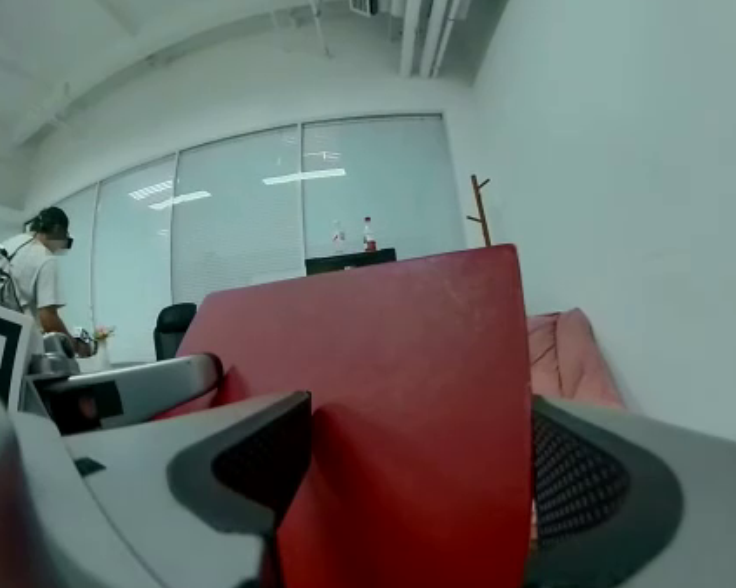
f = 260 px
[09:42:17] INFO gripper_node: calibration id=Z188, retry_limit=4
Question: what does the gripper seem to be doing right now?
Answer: holding a flat red object

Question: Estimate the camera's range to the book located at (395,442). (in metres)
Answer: 0.08

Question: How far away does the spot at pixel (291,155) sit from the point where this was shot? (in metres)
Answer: 1.73

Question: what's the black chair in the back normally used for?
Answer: sitting on

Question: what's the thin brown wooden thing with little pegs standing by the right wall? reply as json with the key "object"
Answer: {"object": "coat rack"}

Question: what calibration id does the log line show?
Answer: the calibration id is Z188.

